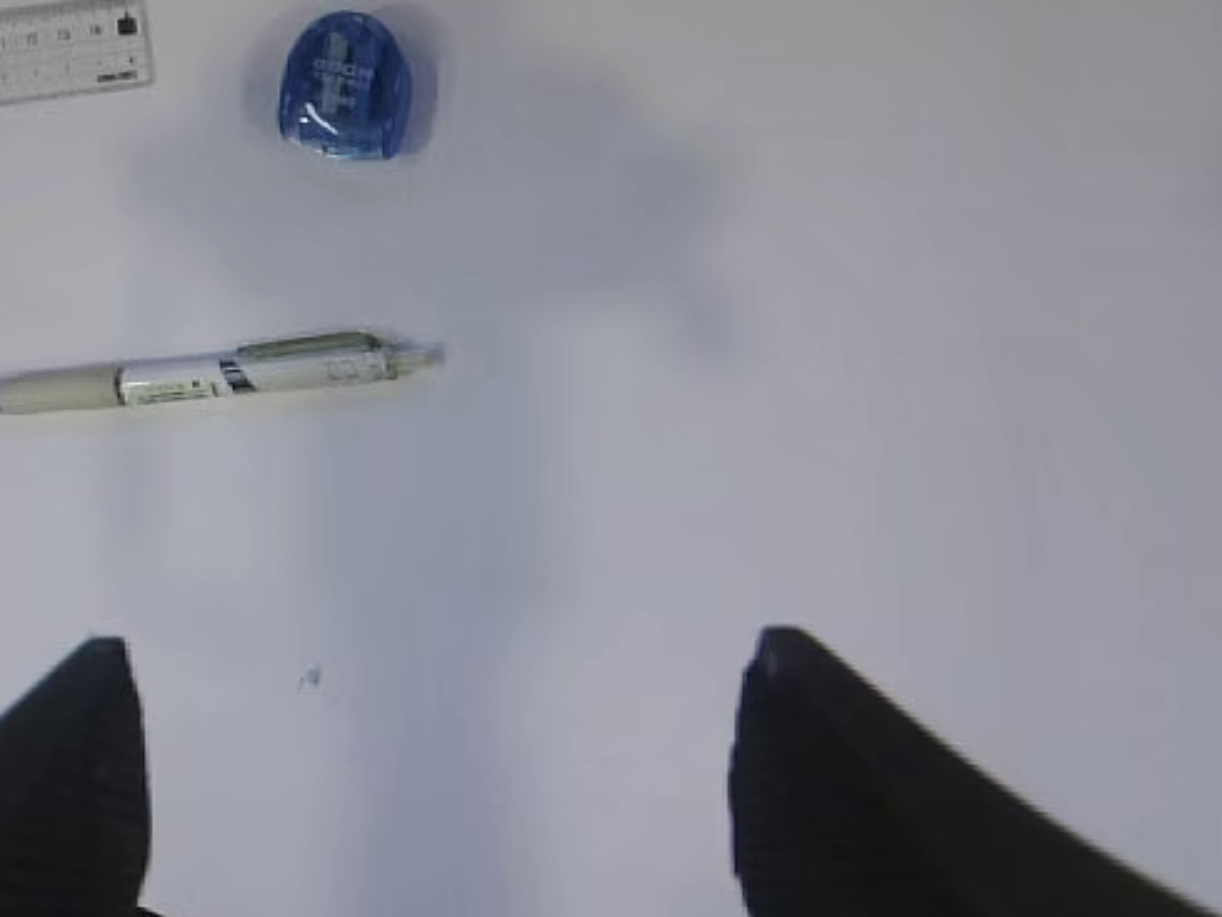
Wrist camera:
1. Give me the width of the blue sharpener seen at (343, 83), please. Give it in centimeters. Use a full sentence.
A gripper closing on the blue sharpener seen at (343, 83) needs an opening of about 3.8 centimeters.
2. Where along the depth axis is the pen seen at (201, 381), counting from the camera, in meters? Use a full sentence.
From the lens, the pen seen at (201, 381) is about 0.367 meters away.
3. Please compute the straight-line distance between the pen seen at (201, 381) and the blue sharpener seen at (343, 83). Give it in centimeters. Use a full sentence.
The distance of the pen seen at (201, 381) from the blue sharpener seen at (343, 83) is about 9.7 centimeters.
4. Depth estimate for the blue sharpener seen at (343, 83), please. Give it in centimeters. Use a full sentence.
In this image, the depth of the blue sharpener seen at (343, 83) is roughly 35.4 centimeters.
